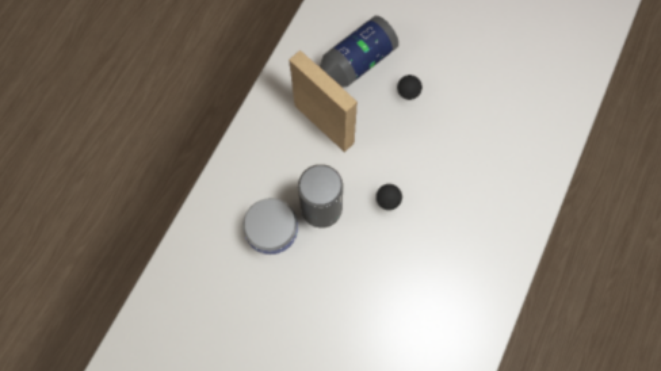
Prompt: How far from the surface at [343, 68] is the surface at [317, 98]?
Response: 10.6 centimetres.

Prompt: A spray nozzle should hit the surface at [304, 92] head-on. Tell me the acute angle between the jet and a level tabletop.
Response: 0 deg.

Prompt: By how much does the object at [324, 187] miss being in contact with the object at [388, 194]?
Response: 5.3 centimetres.

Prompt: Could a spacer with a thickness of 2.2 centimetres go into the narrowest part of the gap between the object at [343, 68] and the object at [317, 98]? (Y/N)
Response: N.

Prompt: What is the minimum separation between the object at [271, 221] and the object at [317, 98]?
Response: 13.2 centimetres.

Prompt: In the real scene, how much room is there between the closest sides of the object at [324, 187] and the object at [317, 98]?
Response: 7.1 centimetres.

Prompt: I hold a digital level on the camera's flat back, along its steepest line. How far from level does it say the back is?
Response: 19 deg.

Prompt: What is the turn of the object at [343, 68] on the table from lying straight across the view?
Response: 41 deg.

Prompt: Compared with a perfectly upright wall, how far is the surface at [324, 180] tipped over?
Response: 90 deg.

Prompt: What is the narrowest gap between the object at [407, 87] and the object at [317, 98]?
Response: 11.1 centimetres.

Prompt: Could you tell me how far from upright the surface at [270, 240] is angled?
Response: 88 deg.

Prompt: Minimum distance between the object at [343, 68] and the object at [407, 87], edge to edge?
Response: 4.6 centimetres.

